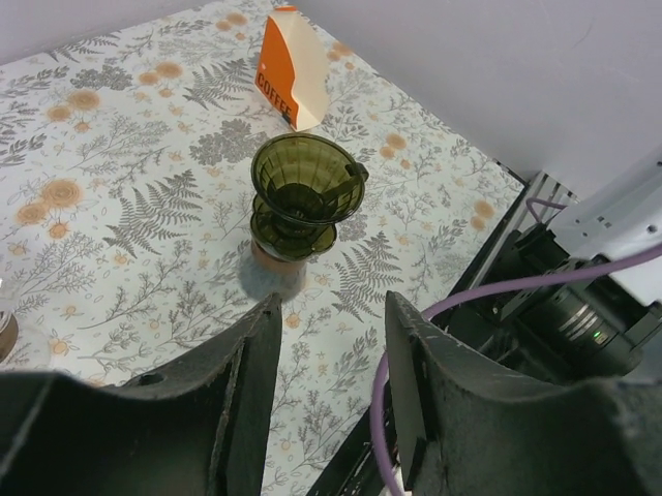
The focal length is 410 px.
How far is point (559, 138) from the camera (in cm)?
77.7
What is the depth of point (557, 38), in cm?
68.0
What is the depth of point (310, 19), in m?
0.900
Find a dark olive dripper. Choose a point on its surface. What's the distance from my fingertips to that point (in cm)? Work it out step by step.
Where the fingertips would meet: at (331, 302), depth ≈ 14.9 cm
Dark olive dripper: at (308, 183), depth ≈ 42.1 cm
Forward = object depth − fingertip depth = 42.1 − 14.9 = 27.2 cm
Right of the fingertips ≈ -2.7 cm
Down from the fingertips ≈ -8.8 cm
Straight-line distance = √(forward² + right² + down²) = √(27.2² + (-2.7)² + (-8.8)²) = 28.7 cm
